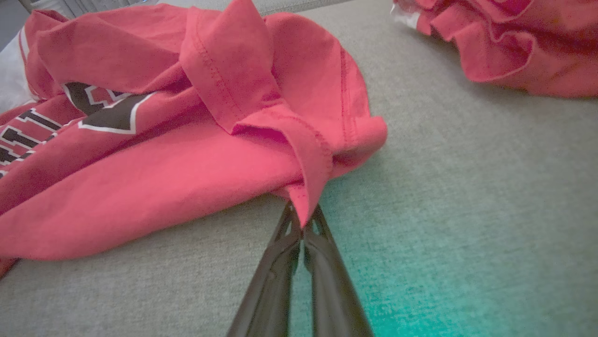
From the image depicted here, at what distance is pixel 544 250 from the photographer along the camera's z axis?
0.283 ft

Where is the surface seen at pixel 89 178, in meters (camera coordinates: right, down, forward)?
(-0.112, -0.005, 0.120)

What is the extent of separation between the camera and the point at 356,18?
232mm

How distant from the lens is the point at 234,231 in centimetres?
10.8

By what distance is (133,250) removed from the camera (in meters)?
0.110

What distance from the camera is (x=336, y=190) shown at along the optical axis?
4.43 inches

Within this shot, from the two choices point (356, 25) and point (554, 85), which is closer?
point (554, 85)

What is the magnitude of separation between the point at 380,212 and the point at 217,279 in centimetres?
7.7

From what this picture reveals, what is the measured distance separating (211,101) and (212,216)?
66 millimetres

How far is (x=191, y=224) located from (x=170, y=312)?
3.8 cm

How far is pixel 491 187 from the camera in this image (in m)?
0.103

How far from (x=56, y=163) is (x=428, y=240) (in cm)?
19.6

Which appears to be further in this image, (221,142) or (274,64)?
(274,64)

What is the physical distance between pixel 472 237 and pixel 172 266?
12.9 cm

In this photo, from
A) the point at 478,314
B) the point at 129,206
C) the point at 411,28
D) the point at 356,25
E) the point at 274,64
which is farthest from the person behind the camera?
the point at 356,25

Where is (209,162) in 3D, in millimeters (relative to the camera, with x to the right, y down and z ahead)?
(-45, -12, 113)

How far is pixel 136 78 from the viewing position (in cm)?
13.8

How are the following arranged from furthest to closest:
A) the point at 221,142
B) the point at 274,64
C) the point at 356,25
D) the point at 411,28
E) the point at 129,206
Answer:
the point at 356,25, the point at 411,28, the point at 274,64, the point at 221,142, the point at 129,206

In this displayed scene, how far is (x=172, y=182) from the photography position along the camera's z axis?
0.353ft

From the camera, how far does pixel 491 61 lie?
5.04 inches

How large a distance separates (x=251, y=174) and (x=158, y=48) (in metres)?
0.111

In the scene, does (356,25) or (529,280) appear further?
(356,25)

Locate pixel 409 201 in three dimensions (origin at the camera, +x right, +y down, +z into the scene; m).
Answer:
(0.050, 0.006, 0.104)
